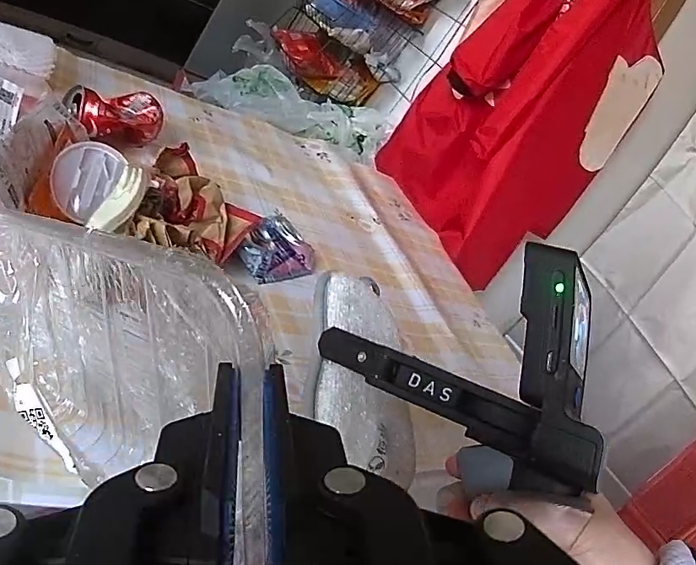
Input: Who is nearer to the camera, pixel 421,304 or pixel 616,278?
Output: pixel 421,304
Input: quick check: pixel 658,173 or pixel 356,28 closer to cam?
Output: pixel 658,173
Input: How far back from the lens is pixel 414,56? Measure in m.
Output: 1.554
Input: How distant is pixel 616,278 from pixel 500,87? Measure in m.
Output: 0.572
Input: Give the depth of pixel 495,44 relative to the camera. Measure in m.
Output: 0.930
